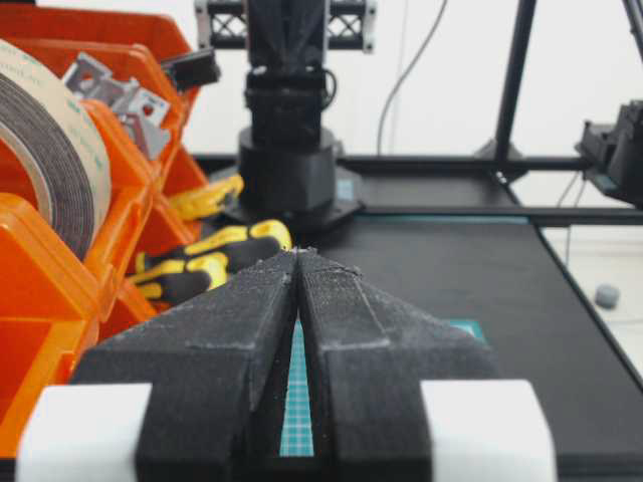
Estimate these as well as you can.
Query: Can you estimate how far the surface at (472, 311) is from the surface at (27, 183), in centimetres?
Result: 51.2 centimetres
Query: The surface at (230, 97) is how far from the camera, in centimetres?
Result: 224.7 centimetres
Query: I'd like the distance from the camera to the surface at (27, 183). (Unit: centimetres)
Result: 30.1 centimetres
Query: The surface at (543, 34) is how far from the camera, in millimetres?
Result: 2260 millimetres
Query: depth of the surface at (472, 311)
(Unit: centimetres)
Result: 69.4 centimetres
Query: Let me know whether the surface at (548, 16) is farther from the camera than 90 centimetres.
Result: yes
